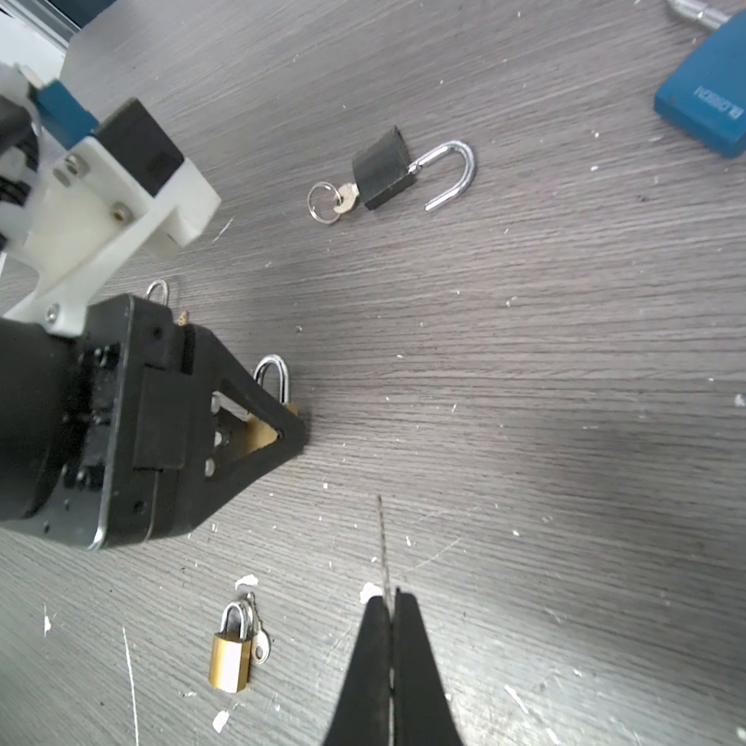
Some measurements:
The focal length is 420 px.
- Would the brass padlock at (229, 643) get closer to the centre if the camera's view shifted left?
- yes
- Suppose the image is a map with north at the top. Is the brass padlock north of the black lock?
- no
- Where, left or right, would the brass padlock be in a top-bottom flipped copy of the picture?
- left
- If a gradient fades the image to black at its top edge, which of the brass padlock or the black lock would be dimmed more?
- the black lock
